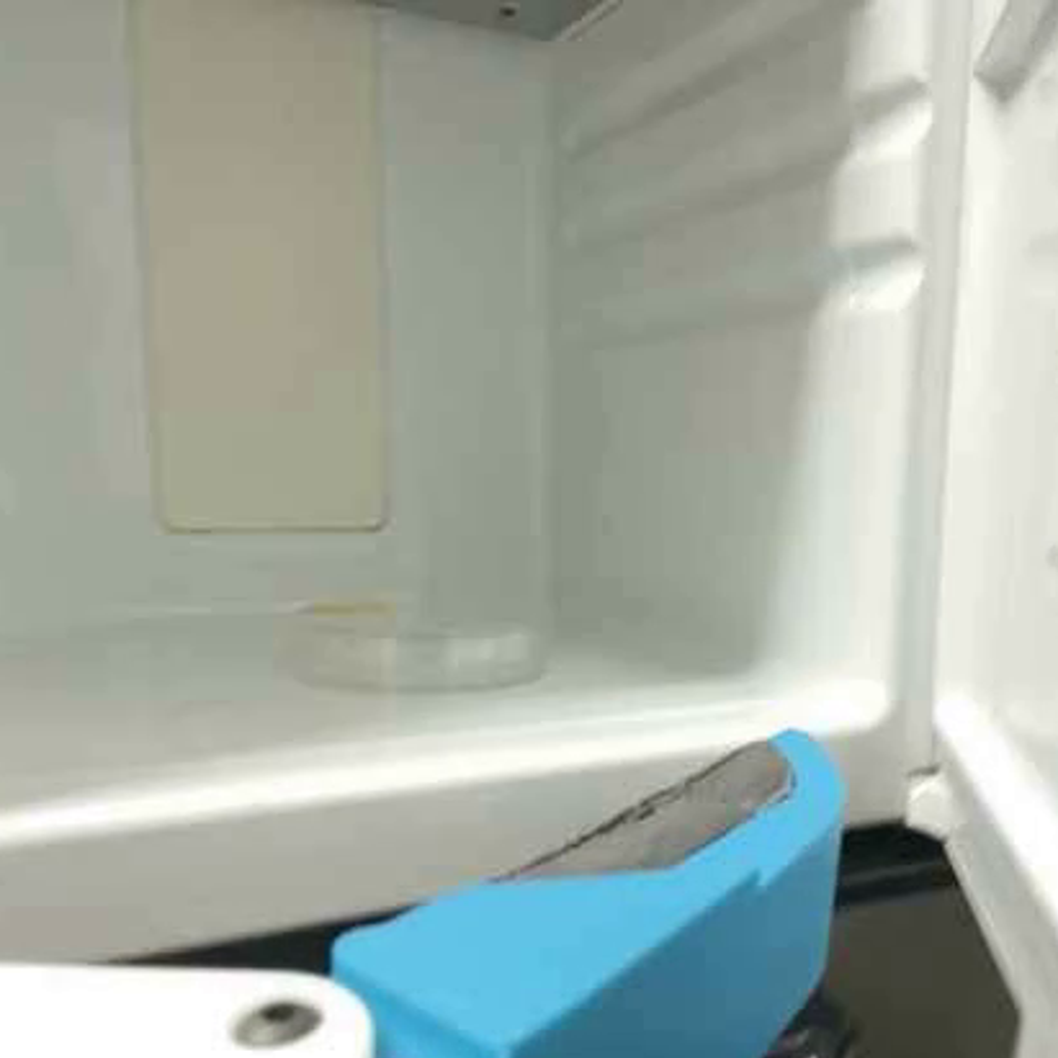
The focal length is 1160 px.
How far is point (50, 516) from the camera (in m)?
0.469
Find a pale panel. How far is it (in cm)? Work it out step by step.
Location: (263, 281)
Edge pixels: (142, 269), (381, 260)
Apparent size = √((381 - 142)² + (269 - 260)²) = 239 px
True size ≈ 9.6 cm
Depth = focal length × true size / apparent size = 1160 × 9.6 / 239 = 46.6 cm
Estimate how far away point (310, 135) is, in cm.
49.0
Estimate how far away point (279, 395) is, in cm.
49.9
